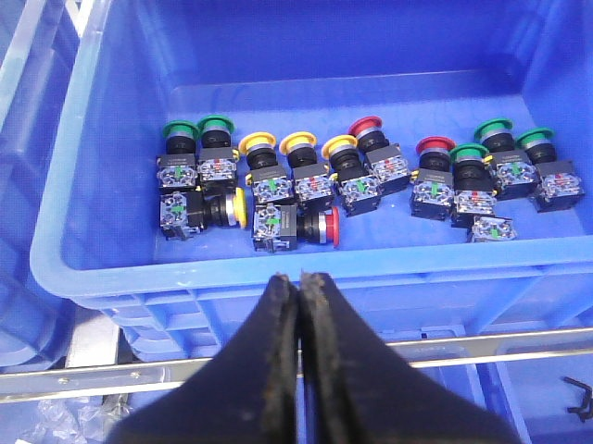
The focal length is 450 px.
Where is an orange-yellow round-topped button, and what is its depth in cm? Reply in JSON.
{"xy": [260, 138], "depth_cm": 44.5}
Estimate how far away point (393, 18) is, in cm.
47.1
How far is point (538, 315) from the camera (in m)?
0.36
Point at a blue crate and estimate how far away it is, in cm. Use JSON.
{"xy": [40, 39], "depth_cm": 34.8}
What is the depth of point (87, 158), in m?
0.29
